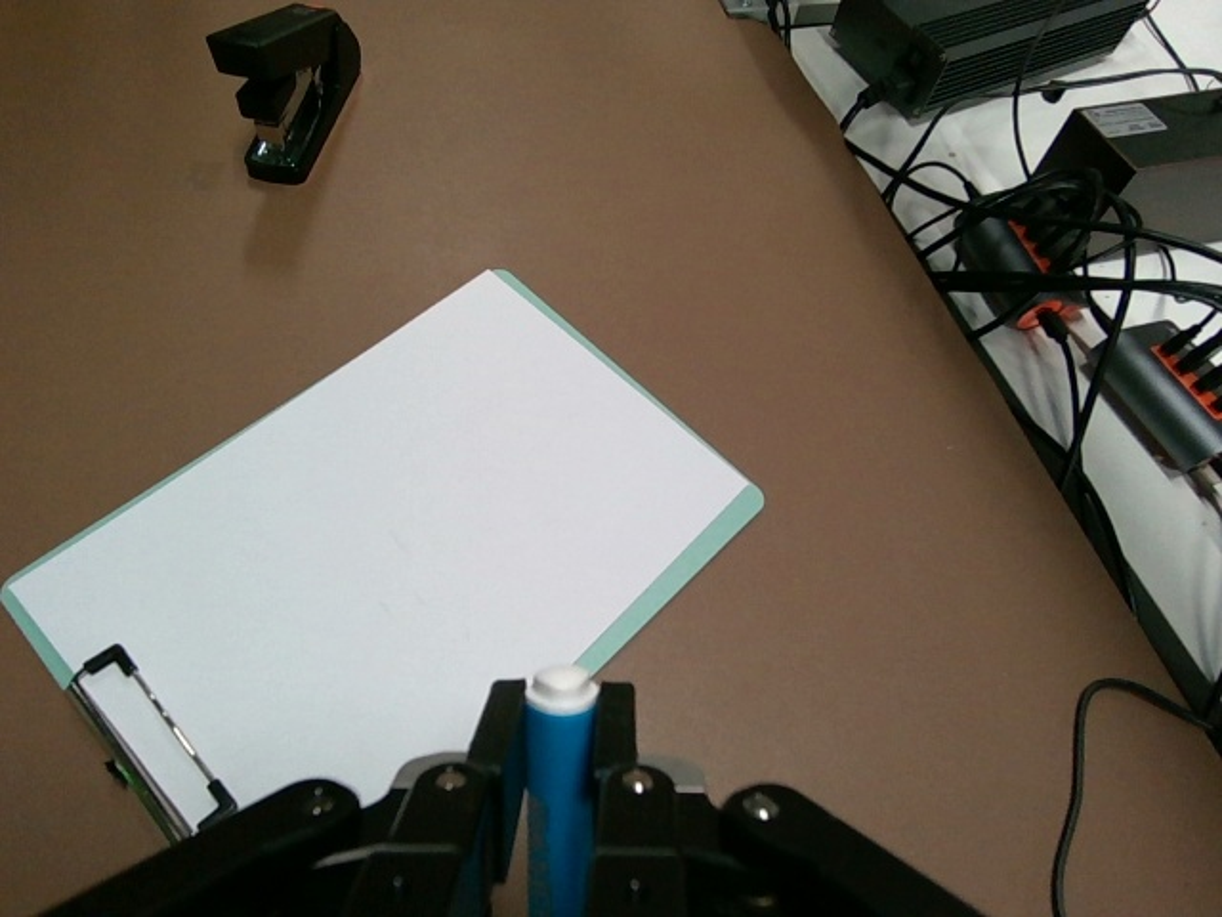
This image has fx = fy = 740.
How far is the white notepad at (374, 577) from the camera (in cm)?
36.4
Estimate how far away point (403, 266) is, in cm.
46.1
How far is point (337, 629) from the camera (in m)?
0.347
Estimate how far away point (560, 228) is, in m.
0.489
